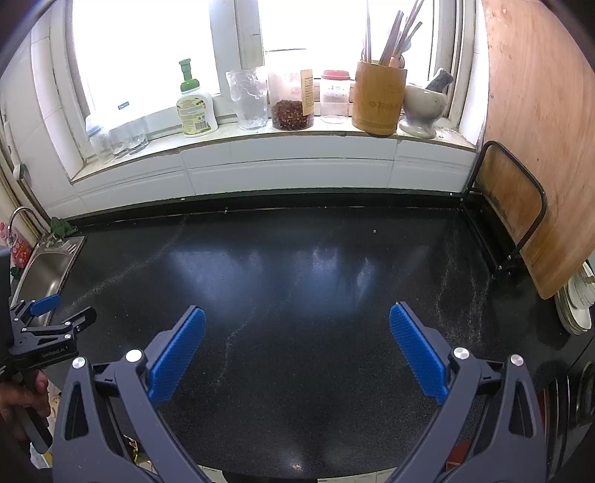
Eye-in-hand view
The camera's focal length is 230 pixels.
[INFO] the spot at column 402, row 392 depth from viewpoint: 255 millimeters
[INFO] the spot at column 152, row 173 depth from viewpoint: 432 millimeters
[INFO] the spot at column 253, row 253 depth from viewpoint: 430 millimeters
